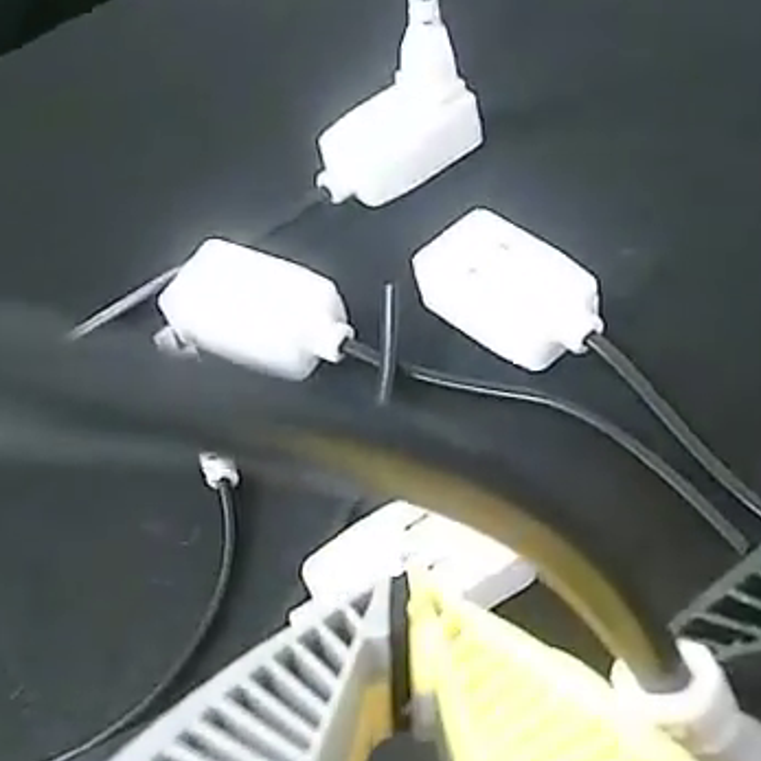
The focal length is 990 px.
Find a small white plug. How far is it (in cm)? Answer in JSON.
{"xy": [509, 290], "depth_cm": 27.5}
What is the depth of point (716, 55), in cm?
34.5
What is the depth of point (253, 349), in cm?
28.9
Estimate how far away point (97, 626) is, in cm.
25.6
